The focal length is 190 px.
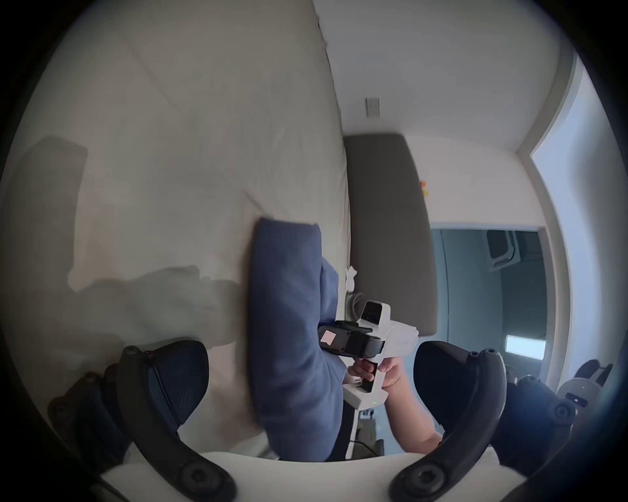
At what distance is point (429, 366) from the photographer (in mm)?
67

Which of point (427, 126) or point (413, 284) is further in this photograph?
point (427, 126)

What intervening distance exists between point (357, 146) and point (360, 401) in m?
1.49

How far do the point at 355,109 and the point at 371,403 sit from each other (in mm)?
1605

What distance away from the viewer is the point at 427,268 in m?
0.91

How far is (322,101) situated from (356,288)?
877mm

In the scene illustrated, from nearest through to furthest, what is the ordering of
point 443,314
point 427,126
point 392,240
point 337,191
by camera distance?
point 337,191 → point 392,240 → point 427,126 → point 443,314

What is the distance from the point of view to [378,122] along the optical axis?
118.7 cm

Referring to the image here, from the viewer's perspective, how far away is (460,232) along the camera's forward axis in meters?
3.21

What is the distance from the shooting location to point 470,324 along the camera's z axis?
8.750ft

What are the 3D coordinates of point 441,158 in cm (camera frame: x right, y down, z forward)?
(100.8, -74.2, 114.1)

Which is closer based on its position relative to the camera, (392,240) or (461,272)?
(392,240)

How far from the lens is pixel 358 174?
1177mm

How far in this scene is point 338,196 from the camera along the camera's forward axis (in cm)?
72.6

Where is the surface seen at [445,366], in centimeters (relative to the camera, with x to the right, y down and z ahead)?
(5.5, 4.8, 5.6)

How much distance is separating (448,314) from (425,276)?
297.3 cm

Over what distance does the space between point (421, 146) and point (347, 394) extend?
5.484 feet

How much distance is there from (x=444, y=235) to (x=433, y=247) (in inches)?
121.82

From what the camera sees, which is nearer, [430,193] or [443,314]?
[430,193]

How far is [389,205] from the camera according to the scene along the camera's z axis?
41.84 inches

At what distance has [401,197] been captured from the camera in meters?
1.06

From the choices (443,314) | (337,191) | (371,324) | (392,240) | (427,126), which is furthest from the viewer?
(443,314)

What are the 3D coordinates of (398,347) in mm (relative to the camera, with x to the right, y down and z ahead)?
(153, 174, 290)
